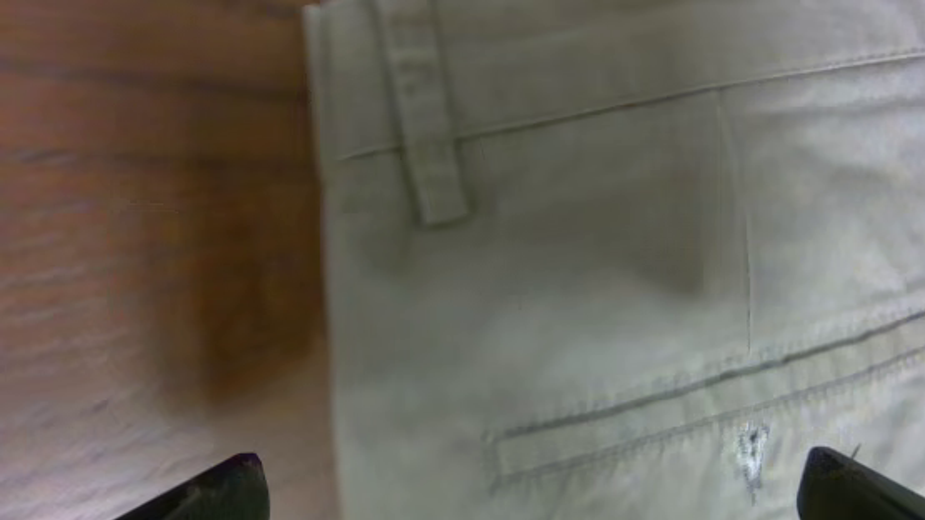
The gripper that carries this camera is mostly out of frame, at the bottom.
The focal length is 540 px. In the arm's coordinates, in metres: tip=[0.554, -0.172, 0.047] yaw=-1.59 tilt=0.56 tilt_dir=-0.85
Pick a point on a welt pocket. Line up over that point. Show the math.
Welt pocket: at (517, 455)
Spot straight below the gripper: (450, 424)
Gap right in the image ≈ 0.017 m
Gap up in the image ≈ -0.009 m
Image right, in the arm's axes = (cos(yaw), sin(yaw)) = (cos(-1.59), sin(-1.59)) = (-0.019, -1.000)
Image up, in the arm's axes = (-sin(yaw), cos(yaw)) = (1.000, -0.019)
Move = gap right · image right + gap up · image up = 0.017 · (-0.019, -1.000) + (-0.009) · (1.000, -0.019) = (-0.009, -0.017) m
New position = tip + move = (0.554, -0.172) + (-0.009, -0.017) = (0.545, -0.189) m
Distance to move = √((-0.009)² + (-0.017)²) = 0.019 m
Lined up before moving (within 0.02 m)? 0.019 < 0.02, so yes
